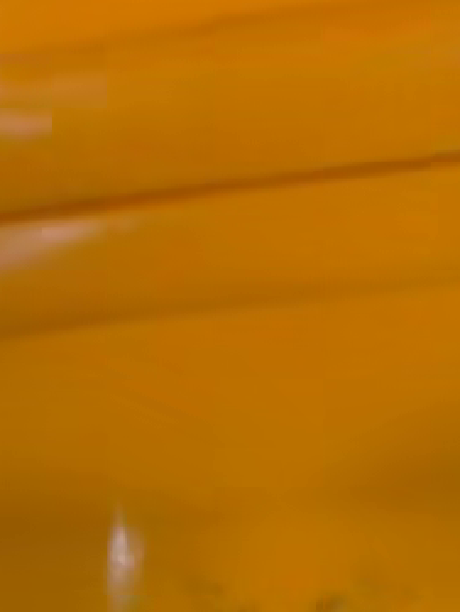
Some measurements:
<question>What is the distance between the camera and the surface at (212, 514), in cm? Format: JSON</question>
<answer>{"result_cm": 17.4}</answer>
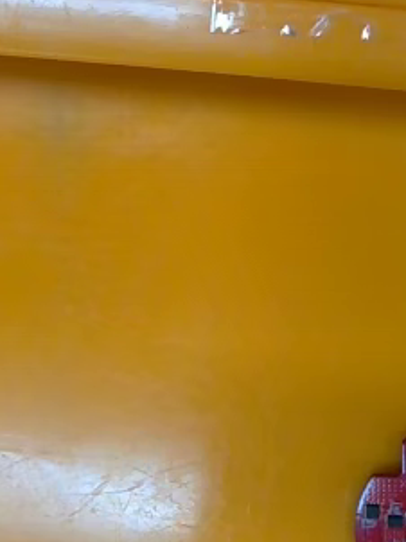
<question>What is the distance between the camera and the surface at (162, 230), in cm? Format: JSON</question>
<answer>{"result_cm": 22.1}</answer>
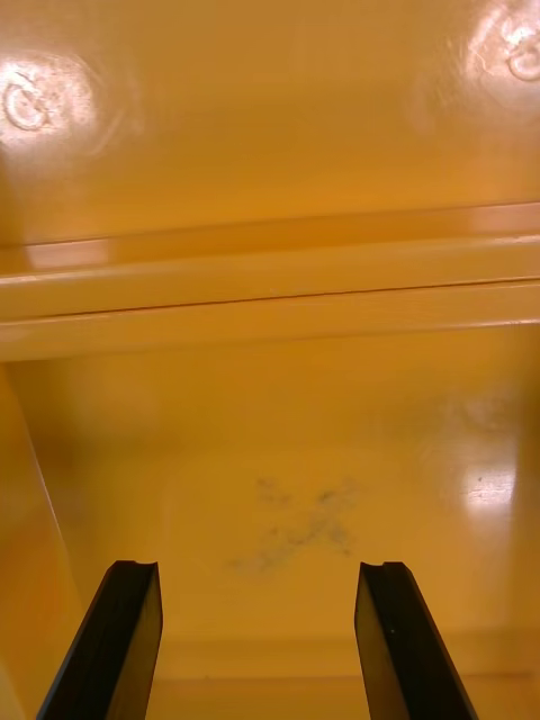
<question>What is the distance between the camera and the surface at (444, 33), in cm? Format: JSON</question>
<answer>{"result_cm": 17.1}</answer>
